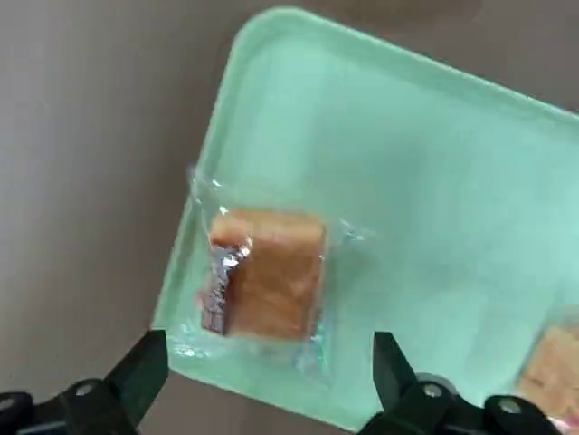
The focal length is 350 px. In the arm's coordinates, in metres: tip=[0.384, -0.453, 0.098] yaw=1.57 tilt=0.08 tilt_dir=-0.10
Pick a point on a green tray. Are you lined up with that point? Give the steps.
Green tray: at (386, 140)
Going straight down, the gripper lands at: (279, 288)
Gap right in the image ≈ 0.070 m
Gap up in the image ≈ 0.087 m
Image right, in the arm's axes = (cos(yaw), sin(yaw)) = (cos(1.57), sin(1.57)) = (0.001, 1.000)
Image up, in the arm's axes = (-sin(yaw), cos(yaw)) = (-1.000, 0.001)
Move = gap right * image right + gap up * image up = 0.070 * (0.001, 1.000) + 0.087 * (-1.000, 0.001) = (-0.087, 0.070) m
Goal = tip + move = (0.384, -0.453) + (-0.087, 0.070) = (0.297, -0.383) m
Distance to move = sqrt((-0.087)^2 + 0.070^2) = 0.112 m
Lined up (within 0.02 m)? 0.112 >= 0.02, so no
